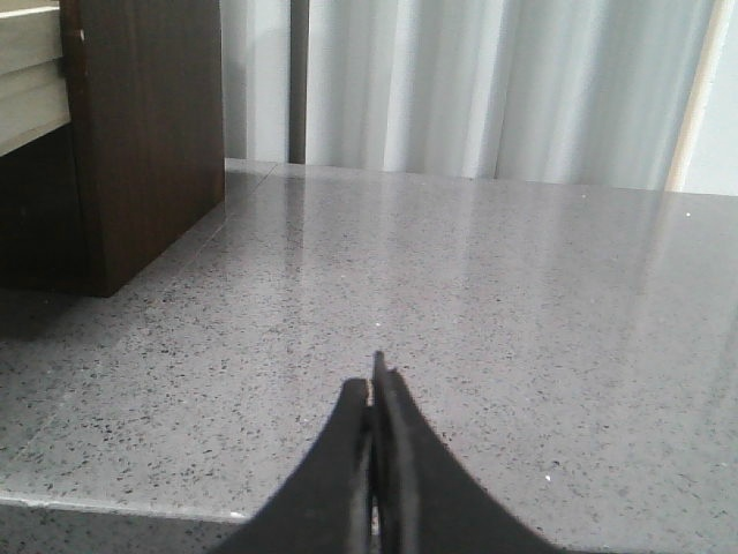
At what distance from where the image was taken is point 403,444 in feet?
0.278

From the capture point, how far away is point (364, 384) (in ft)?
0.361

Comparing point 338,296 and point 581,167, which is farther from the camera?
point 581,167

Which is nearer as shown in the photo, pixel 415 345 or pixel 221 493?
pixel 221 493

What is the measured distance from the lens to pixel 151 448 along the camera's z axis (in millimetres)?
247

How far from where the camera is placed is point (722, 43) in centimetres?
70.9

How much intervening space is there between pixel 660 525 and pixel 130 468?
0.215m

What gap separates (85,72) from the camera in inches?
12.75

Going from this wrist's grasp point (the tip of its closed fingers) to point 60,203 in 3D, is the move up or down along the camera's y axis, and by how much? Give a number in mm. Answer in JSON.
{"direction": "up", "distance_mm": 68}

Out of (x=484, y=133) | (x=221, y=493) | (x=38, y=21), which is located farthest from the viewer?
(x=484, y=133)

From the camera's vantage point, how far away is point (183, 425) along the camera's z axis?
26.3cm

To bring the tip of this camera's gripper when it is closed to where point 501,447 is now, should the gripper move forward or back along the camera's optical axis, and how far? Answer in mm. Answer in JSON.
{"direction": "forward", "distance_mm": 148}

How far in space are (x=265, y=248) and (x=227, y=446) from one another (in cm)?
24.7

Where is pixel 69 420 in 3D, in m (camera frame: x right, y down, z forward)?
(-0.134, 0.071, 0.260)

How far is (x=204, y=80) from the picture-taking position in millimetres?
505

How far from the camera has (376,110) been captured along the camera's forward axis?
76.7 centimetres

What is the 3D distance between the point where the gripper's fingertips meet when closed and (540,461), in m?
0.170

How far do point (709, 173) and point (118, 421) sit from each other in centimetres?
80.4

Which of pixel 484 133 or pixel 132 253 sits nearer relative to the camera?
pixel 132 253

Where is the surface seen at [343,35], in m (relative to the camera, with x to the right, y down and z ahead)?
(-0.029, -0.291, 0.730)

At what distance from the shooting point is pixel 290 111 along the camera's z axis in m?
0.773

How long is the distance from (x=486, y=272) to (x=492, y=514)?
406 mm

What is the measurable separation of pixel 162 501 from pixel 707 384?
0.968ft

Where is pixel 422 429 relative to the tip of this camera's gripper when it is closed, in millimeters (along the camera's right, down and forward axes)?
(6, -6, -27)

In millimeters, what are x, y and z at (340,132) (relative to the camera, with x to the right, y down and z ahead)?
(-34, -181, 783)

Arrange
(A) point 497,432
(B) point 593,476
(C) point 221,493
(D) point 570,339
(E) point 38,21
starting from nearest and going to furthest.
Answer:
(C) point 221,493 < (B) point 593,476 < (A) point 497,432 < (E) point 38,21 < (D) point 570,339

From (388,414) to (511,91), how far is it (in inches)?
28.79
